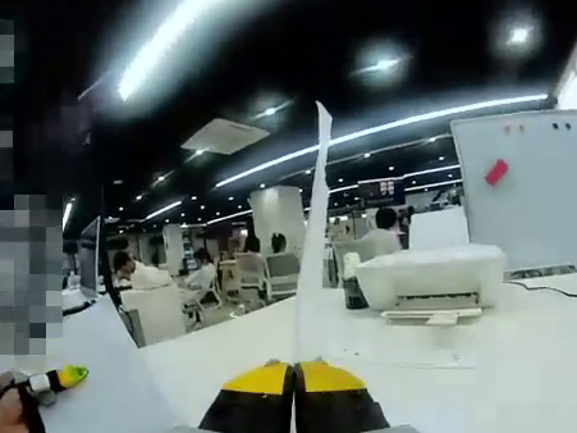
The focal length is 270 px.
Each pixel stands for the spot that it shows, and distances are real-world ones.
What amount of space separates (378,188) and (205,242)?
3.398 m

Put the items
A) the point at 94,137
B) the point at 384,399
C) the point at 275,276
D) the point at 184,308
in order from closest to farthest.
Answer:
the point at 384,399
the point at 94,137
the point at 184,308
the point at 275,276

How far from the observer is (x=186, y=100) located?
2.654 meters

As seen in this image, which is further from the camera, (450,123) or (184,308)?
(184,308)

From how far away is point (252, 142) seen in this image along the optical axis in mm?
3629

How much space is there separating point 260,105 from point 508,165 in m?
2.831

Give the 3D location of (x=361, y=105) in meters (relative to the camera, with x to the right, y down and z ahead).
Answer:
(0.940, -1.467, 3.241)

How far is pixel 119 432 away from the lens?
0.194 metres

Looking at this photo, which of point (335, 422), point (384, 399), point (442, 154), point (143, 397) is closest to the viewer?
point (335, 422)

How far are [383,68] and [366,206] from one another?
1592 millimetres

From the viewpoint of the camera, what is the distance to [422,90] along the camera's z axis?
282.5cm

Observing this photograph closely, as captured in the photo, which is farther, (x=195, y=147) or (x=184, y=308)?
(x=195, y=147)

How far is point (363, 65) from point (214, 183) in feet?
11.562

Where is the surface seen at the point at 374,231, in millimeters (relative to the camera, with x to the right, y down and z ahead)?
(757, 122, 2301)

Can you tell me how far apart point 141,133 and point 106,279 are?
114.10 inches

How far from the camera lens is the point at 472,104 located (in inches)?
117.29

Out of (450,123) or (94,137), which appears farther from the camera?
(450,123)

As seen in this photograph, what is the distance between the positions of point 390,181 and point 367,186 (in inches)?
11.45

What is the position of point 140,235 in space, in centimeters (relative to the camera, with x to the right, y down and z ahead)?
(-285.9, 30.2, 463.5)

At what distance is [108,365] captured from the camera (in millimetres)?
268

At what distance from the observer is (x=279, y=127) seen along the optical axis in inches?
143.61

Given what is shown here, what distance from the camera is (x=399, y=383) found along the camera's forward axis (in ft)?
1.072

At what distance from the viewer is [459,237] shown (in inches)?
30.81
